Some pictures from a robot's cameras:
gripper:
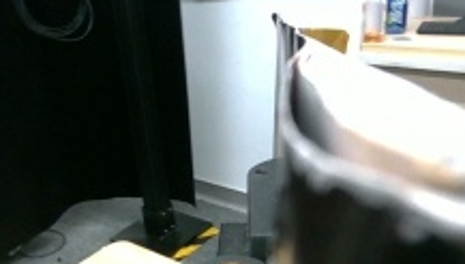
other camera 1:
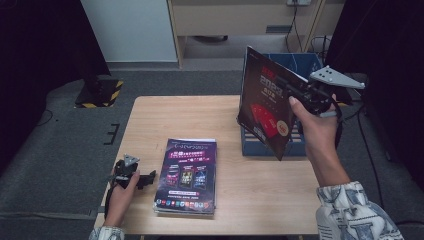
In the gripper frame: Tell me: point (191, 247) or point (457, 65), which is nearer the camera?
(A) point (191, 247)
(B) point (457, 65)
B
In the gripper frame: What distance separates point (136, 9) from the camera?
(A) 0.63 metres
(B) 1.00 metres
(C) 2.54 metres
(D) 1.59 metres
D
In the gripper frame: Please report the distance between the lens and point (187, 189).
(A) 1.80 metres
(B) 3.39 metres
A
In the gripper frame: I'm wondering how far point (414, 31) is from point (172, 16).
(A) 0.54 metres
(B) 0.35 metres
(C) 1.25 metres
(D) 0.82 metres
D
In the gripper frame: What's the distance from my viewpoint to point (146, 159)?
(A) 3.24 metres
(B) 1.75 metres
B
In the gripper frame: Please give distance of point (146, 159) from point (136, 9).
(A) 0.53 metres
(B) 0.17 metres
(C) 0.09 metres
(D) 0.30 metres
A
